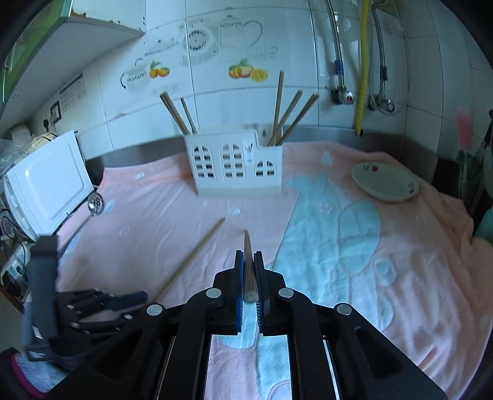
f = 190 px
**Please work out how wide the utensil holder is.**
about 0.187 meters

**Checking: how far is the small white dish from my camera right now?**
about 0.386 meters

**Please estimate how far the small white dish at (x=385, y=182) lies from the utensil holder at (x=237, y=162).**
about 0.373 meters

